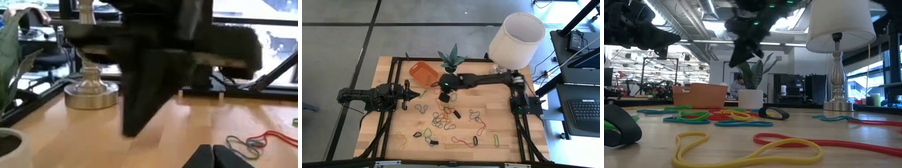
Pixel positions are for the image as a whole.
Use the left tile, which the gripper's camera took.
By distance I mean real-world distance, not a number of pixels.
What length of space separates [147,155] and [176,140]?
74 millimetres

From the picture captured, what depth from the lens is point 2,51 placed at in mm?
331

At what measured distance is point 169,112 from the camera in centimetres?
63.4

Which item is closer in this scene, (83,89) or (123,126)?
(123,126)

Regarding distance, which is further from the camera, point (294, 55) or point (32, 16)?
point (32, 16)

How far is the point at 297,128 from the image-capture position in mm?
551

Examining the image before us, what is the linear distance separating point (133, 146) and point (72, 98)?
23.2 cm

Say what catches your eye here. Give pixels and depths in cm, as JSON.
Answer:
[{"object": "table", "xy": [167, 145], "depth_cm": 48.6}]

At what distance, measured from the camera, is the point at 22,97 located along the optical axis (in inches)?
26.15

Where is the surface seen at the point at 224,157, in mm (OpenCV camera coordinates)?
(25, 24, 89)

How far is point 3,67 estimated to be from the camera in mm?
317

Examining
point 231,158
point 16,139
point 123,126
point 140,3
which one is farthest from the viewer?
point 16,139

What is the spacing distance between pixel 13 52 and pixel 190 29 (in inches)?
8.25

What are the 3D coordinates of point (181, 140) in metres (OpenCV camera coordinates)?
(0.059, 0.103, 0.504)

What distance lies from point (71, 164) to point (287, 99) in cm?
56.6

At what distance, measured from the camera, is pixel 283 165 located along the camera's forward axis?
419 millimetres

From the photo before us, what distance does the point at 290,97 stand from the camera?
71.7cm

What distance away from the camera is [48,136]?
1.711ft
